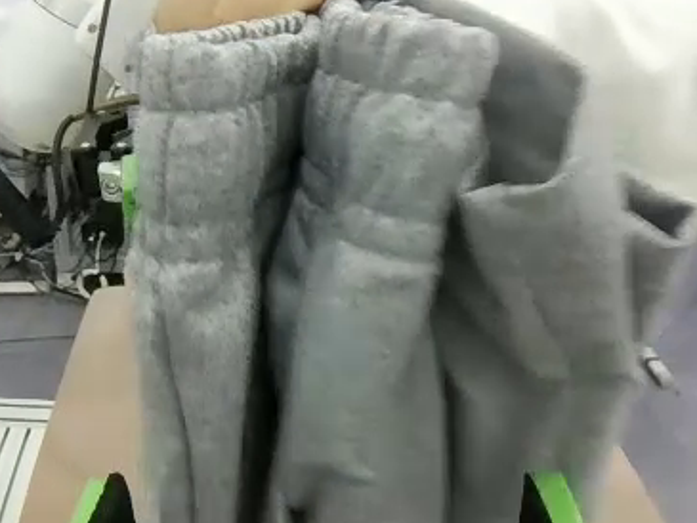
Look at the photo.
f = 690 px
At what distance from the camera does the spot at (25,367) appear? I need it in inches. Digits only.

81

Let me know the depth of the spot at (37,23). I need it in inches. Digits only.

16

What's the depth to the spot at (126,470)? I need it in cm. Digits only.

59

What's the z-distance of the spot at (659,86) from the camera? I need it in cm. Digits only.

31

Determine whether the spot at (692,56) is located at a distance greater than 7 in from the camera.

yes

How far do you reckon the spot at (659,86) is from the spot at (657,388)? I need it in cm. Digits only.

216

